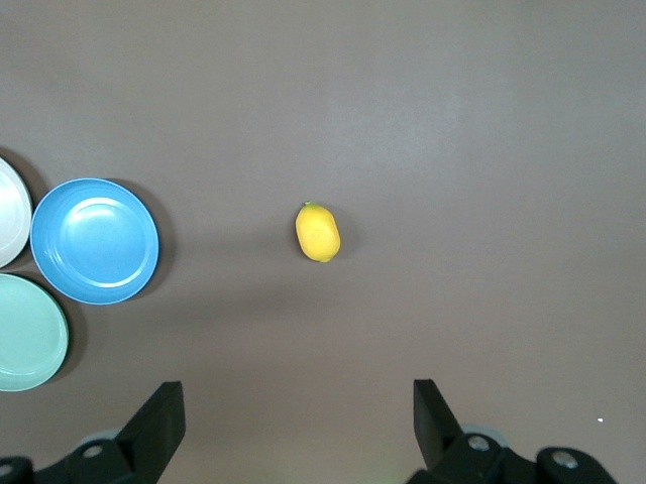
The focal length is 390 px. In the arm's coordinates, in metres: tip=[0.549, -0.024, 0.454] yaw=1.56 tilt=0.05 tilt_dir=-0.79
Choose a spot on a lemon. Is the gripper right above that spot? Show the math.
Lemon: at (317, 232)
Going straight down, the gripper lands at: (324, 243)
Error right in the image: about -0.010 m
Error up in the image: about 0.016 m
Image right, in the arm's axes = (cos(yaw), sin(yaw)) = (cos(1.56), sin(1.56)) = (0.011, 1.000)
Image up, in the arm's axes = (-sin(yaw), cos(yaw)) = (-1.000, 0.011)
Move = error right * image right + error up * image up = -0.010 * (0.011, 1.000) + 0.016 * (-1.000, 0.011) = (-0.016, -0.010) m
Goal = tip + move = (0.549, -0.024) + (-0.016, -0.010) = (0.533, -0.034) m
Distance to move = sqrt((-0.016)^2 + (-0.010)^2) = 0.019 m
Lined up (within 0.02 m)? 0.019 < 0.02, so yes
